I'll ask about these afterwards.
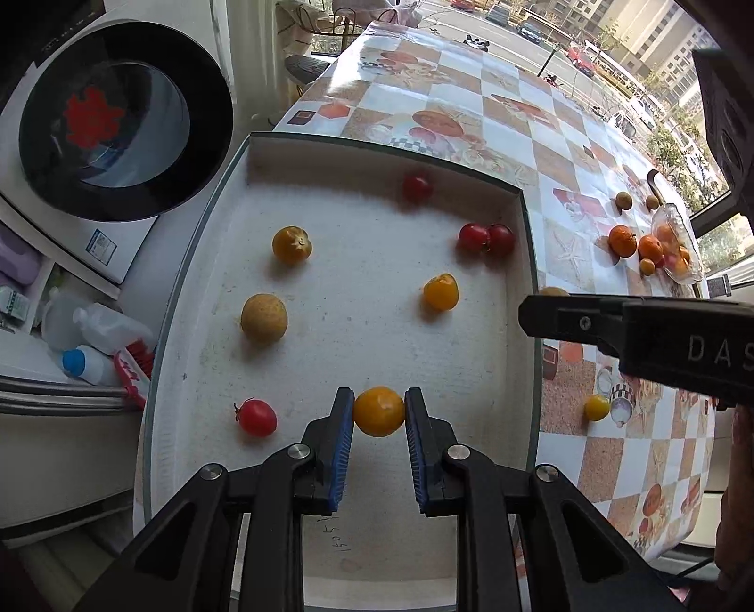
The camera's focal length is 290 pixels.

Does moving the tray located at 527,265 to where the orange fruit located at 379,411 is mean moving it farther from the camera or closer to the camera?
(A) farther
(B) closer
B
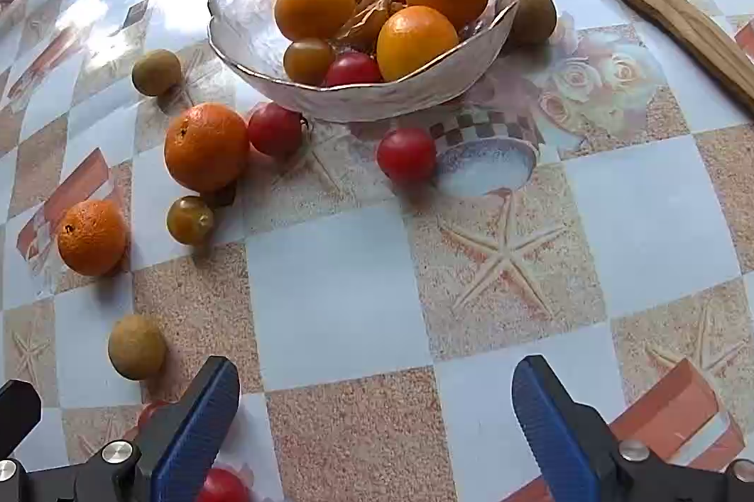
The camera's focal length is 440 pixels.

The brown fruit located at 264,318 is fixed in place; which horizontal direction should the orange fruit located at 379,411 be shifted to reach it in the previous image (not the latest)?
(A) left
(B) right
A
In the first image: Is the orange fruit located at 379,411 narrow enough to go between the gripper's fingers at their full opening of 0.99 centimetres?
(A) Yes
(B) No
B
